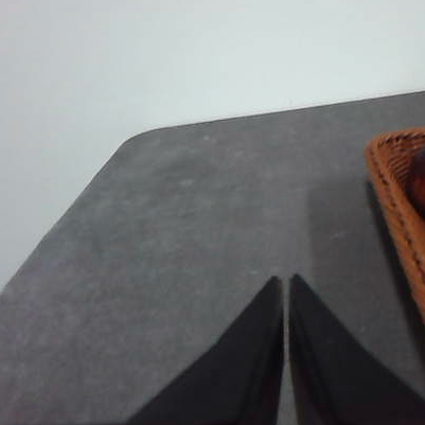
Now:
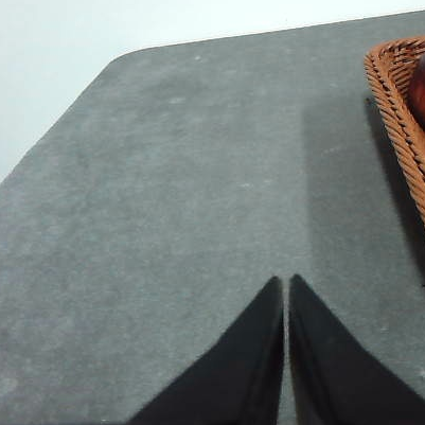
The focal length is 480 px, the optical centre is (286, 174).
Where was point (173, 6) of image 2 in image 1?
[184, 90]
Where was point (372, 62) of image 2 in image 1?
[372, 154]
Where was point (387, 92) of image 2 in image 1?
[386, 186]
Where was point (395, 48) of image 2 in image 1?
[393, 139]
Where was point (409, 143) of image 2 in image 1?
[408, 241]
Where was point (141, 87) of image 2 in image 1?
[153, 168]
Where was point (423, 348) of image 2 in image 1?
out of view
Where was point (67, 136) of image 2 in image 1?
[82, 219]
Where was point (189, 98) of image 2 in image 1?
[199, 180]
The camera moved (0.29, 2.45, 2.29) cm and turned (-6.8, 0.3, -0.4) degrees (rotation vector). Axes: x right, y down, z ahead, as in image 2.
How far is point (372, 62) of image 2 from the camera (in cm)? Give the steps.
In image 1: (372, 154)
Lens distortion: small
Without the rotation = (372, 154) rotated by (6.8, -0.3, 0.4) degrees = (371, 97)
Shift in y = 97 - 62 = 35 px
Pixels from centre = 97 - 174 = -77 px
Depth = (focal length * move down - pixels from centre * move ahead) / shift = (480 * 2.45 - (-77) * 2.29) / 35 = (1176 - (-176.33)) / 35 = 1352.33 / 35 = 38.6 cm
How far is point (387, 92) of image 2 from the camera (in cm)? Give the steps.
In image 1: (386, 186)
Lens distortion: small
Without the rotation = (386, 186) rotated by (6.8, -0.3, 0.4) degrees = (384, 130)
Shift in y = 130 - 92 = 38 px
Pixels from centre = 130 - 174 = -44 px
Depth = (focal length * move down - pixels from centre * move ahead) / shift = (480 * 2.45 - (-44) * 2.29) / 38 = (1176 - (-100.76)) / 38 = 1276.76 / 38 = 33.6 cm
